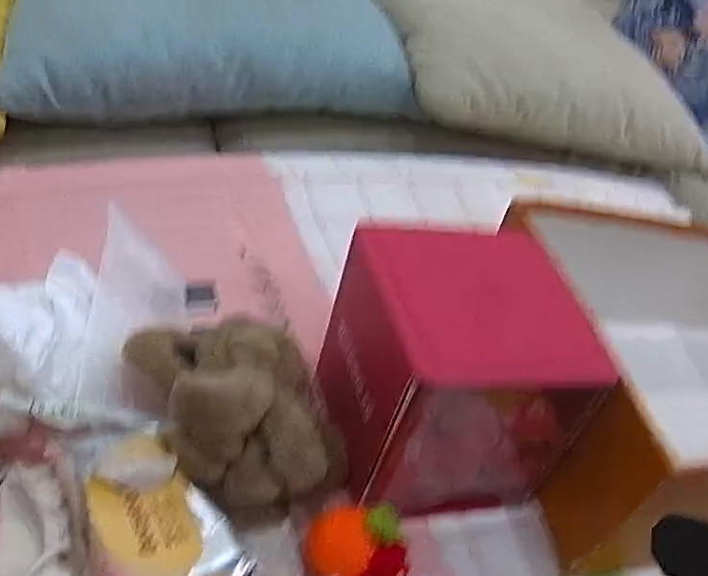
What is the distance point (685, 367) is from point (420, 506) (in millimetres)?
310

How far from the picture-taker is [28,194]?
0.526 meters

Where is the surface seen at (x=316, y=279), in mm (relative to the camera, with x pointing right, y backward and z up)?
(-27, -522, 6)

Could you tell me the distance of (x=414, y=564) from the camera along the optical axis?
1.187ft

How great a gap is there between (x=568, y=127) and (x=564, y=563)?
0.520 meters

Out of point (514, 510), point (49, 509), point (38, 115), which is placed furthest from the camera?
point (38, 115)

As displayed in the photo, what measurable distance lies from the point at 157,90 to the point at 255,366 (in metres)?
0.367

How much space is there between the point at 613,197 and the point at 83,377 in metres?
0.615

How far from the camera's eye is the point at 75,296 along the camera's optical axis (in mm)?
367

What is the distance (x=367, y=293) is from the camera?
35.8 cm

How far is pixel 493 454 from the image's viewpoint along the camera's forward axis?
0.366 m

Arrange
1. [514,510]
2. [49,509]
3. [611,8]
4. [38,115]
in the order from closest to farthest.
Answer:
1. [49,509]
2. [514,510]
3. [38,115]
4. [611,8]

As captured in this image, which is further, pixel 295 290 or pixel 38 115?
pixel 38 115

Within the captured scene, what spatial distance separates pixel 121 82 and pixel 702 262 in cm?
51.3

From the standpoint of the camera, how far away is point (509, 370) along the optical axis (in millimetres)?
323

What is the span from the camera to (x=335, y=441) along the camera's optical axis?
15.31 inches

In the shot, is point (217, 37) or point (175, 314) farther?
point (217, 37)

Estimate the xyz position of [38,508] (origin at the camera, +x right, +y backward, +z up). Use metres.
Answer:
(-0.155, -0.312, -0.105)

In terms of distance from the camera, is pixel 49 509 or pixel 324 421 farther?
pixel 324 421

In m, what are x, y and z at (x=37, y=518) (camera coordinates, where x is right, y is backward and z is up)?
(-0.154, -0.310, -0.109)

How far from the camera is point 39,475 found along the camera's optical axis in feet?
1.086

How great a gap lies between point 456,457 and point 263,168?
34.6 cm

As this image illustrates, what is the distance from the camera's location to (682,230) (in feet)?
1.642
